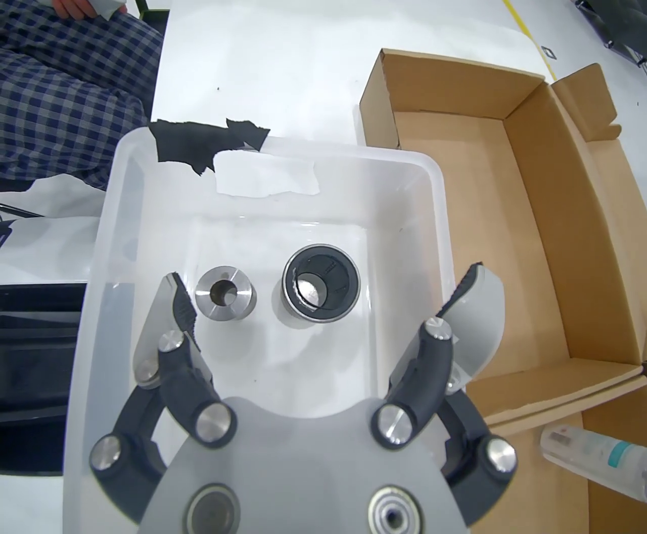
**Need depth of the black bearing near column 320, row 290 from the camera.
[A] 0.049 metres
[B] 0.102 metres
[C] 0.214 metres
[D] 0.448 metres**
C

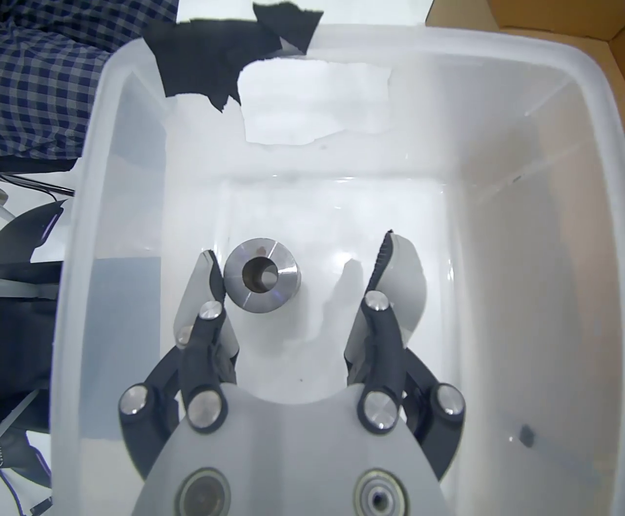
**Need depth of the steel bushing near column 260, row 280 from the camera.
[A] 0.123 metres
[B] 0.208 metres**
A

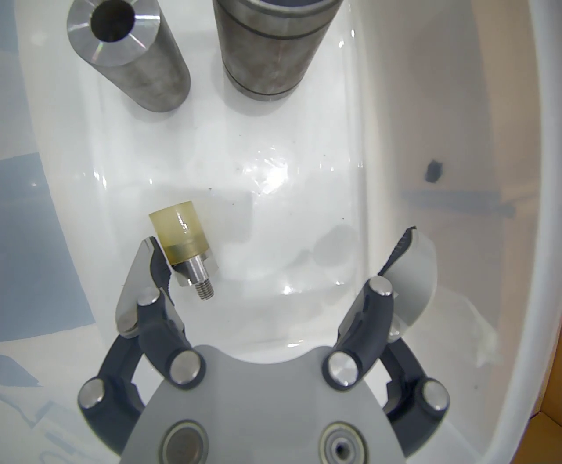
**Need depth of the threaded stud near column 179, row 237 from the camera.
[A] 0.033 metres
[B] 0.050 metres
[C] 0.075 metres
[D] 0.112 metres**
D

